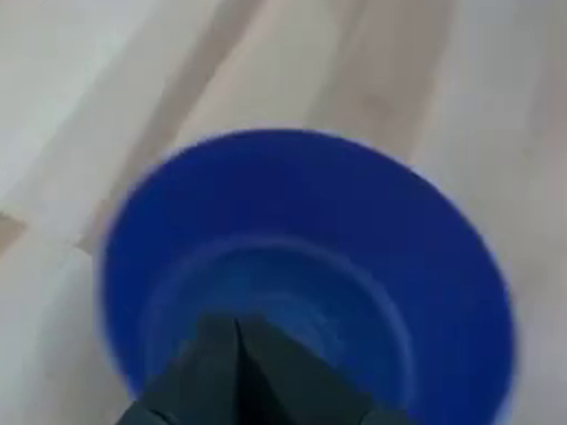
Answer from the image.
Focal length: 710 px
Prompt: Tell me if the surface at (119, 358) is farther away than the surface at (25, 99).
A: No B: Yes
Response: A

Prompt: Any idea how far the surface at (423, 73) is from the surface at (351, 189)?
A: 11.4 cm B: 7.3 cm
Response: A

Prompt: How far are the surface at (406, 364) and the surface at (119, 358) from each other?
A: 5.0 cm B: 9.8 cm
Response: B

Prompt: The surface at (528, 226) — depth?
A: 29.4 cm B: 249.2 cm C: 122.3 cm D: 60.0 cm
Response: A

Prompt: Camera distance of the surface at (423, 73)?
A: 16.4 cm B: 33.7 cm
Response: B

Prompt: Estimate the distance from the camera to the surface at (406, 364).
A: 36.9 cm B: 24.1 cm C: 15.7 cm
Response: B

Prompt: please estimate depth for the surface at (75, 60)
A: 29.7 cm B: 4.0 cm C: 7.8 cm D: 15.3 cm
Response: A

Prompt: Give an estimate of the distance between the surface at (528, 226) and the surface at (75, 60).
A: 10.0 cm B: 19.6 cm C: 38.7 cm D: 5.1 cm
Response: B

